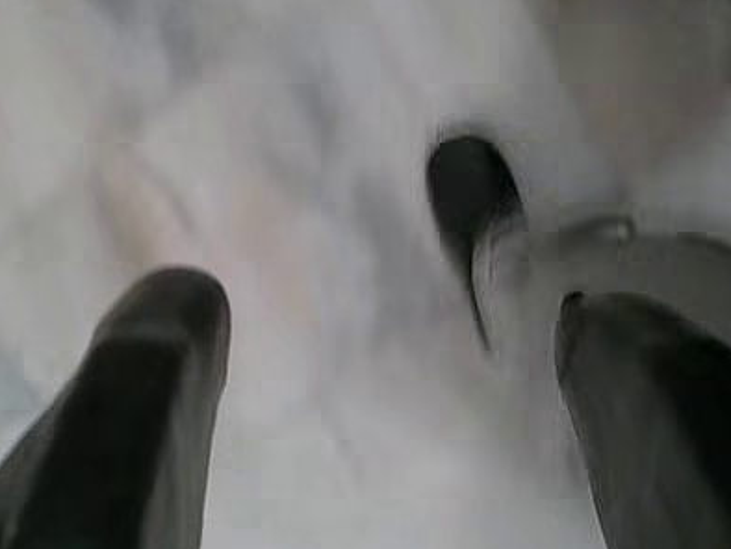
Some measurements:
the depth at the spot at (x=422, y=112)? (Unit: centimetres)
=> 62.0 centimetres
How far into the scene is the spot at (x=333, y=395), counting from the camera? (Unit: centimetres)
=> 65.1 centimetres
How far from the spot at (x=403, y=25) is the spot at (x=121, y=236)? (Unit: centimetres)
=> 29.9 centimetres
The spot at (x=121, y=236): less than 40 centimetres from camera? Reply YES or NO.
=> NO
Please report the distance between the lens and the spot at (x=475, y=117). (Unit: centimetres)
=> 61.8 centimetres
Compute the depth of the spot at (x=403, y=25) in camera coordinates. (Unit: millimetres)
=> 613 millimetres
